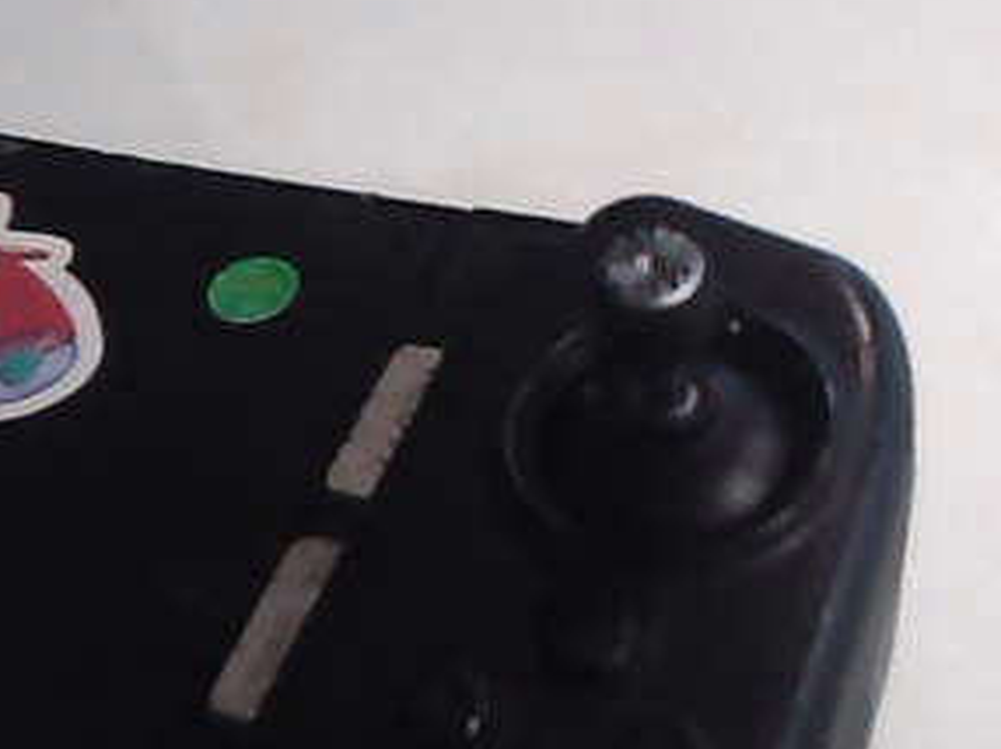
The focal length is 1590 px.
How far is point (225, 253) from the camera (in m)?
0.177
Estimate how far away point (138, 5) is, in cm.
25.7
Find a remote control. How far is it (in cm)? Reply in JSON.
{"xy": [393, 579], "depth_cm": 13.9}
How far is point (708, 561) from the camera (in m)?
0.131
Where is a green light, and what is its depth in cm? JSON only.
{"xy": [253, 288], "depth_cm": 17.3}
